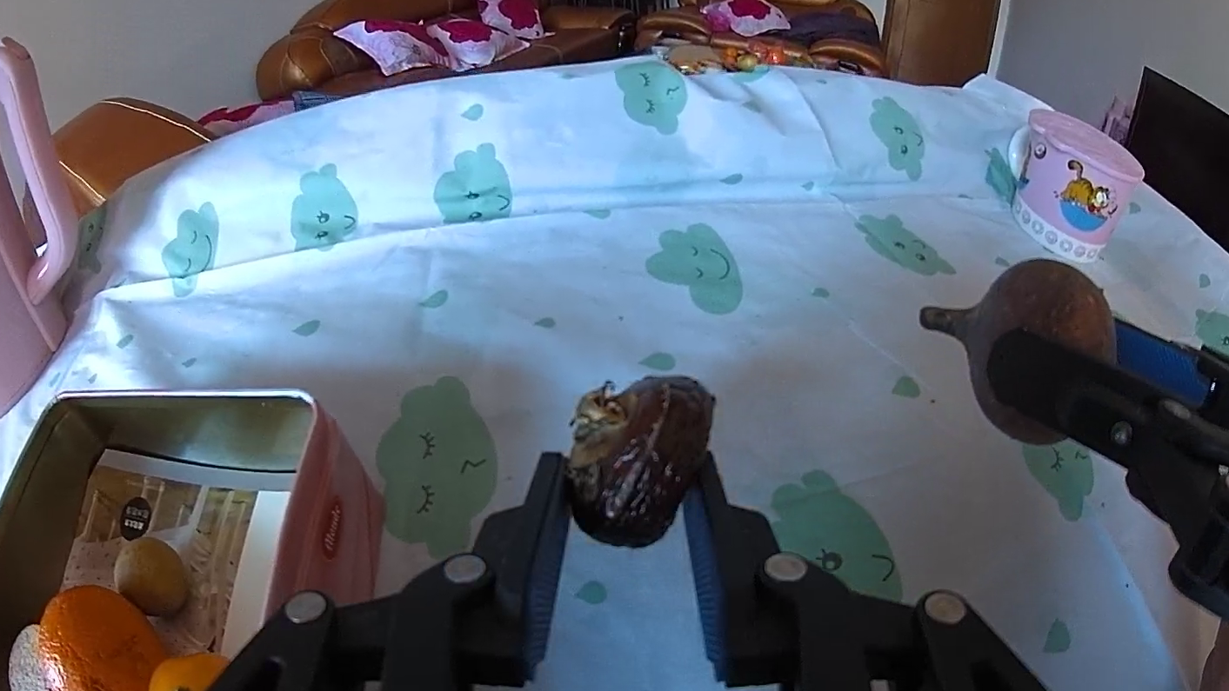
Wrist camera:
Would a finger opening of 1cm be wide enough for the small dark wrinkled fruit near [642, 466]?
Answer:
Nope.
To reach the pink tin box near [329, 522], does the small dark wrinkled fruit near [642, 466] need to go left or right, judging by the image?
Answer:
left
